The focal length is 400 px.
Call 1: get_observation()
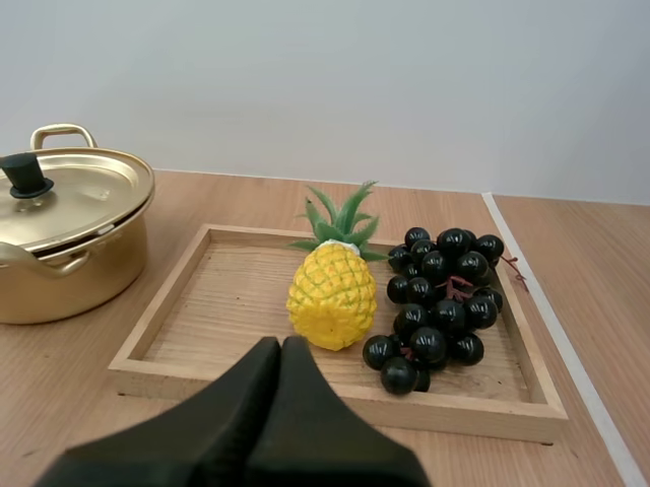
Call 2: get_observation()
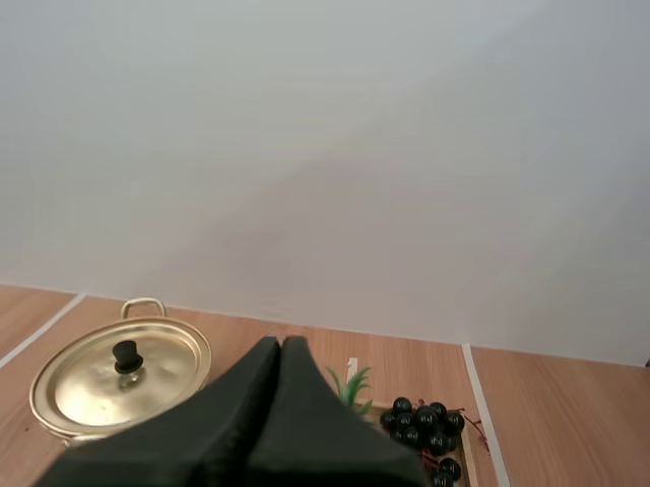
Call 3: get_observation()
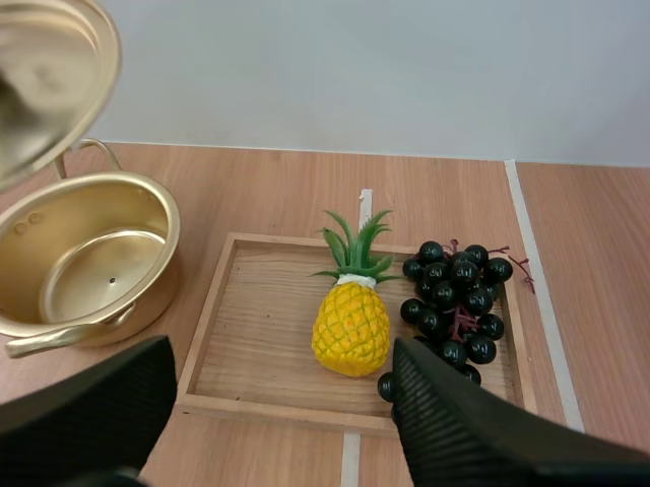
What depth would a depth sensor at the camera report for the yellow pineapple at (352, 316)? approximately 0.274 metres
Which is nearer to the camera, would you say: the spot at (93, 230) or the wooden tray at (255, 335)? the wooden tray at (255, 335)
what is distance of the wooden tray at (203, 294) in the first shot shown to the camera approximately 0.301 metres
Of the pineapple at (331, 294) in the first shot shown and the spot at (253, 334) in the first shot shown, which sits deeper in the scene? the spot at (253, 334) in the first shot shown
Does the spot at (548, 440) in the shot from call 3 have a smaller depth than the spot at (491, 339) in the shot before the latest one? yes
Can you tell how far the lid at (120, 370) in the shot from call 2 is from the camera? approximately 0.399 metres
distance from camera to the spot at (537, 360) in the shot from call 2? approximately 0.563 metres
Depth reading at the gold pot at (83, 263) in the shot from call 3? approximately 0.380 metres
